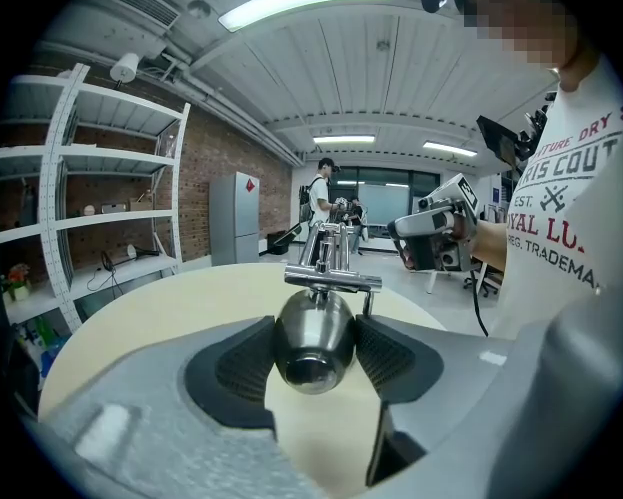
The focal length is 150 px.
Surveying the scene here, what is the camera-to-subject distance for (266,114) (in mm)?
2105

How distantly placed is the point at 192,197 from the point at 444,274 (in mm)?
4547

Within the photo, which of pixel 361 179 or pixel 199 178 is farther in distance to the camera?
pixel 361 179

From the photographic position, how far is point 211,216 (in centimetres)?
184.0

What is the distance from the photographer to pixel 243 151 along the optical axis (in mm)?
2284

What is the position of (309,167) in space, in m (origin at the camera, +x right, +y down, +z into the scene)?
(-0.063, -2.462, 4.160)

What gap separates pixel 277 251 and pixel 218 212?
1838mm

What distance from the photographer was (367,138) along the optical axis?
2252mm

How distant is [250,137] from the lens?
2.346 meters

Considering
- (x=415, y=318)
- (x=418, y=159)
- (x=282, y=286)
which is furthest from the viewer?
(x=418, y=159)

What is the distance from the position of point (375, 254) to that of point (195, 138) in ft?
14.581

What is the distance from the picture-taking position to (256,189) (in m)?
2.012

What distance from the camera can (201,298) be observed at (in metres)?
0.412

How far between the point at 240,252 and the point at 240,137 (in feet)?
6.691

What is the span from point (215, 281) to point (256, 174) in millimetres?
2876

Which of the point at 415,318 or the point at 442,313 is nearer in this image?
the point at 415,318

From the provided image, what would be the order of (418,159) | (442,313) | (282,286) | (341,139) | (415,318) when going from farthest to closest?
(418,159)
(341,139)
(442,313)
(282,286)
(415,318)

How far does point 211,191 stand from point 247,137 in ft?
4.617

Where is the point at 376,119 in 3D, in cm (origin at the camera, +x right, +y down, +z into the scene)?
(107.6, -214.9, 188.8)

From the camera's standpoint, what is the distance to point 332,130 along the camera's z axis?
2.662 m

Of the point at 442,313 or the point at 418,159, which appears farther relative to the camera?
the point at 418,159

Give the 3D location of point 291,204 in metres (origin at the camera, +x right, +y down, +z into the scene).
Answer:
(-0.620, -1.393, 4.511)

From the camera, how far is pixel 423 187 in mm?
3671
